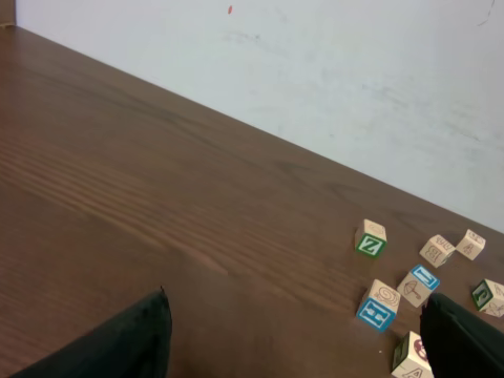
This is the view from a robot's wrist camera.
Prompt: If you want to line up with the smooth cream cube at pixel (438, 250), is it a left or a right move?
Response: right

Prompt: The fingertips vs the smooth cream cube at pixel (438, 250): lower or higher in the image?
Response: lower

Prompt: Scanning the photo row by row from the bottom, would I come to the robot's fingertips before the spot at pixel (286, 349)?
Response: no

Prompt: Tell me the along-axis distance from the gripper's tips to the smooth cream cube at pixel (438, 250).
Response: 30.2 centimeters

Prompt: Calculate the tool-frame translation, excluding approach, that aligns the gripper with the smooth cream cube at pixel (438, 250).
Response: right: 18.8 centimeters, down: 20.1 centimeters

